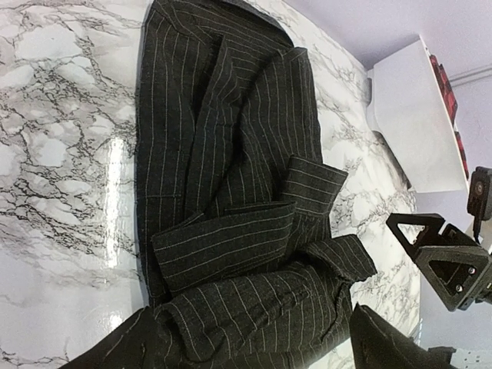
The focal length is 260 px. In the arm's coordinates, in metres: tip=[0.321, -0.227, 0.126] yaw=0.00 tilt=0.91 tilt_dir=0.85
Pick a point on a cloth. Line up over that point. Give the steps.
Cloth: at (250, 278)
Where the gripper would land: (180, 296)
Error right in the picture ≈ 0.051 m
Error up in the picture ≈ 0.008 m
Picture right, in the arm's axes = (cos(yaw), sin(yaw)) = (cos(0.00), sin(0.00)) = (1.000, 0.000)
Picture up, in the arm's axes = (-sin(yaw), cos(yaw)) = (0.000, 1.000)
Move = error right × picture right + error up × picture up = 0.051 × (1.000, 0.000) + 0.008 × (0.000, 1.000) = (0.051, 0.008) m
New position = tip + move = (0.321, -0.227) + (0.051, 0.008) = (0.372, -0.219) m
Length of the move = √(0.051² + 0.008²) = 0.052 m
Lined up already (within 0.02 m)? 0.052 ≥ 0.02, so no
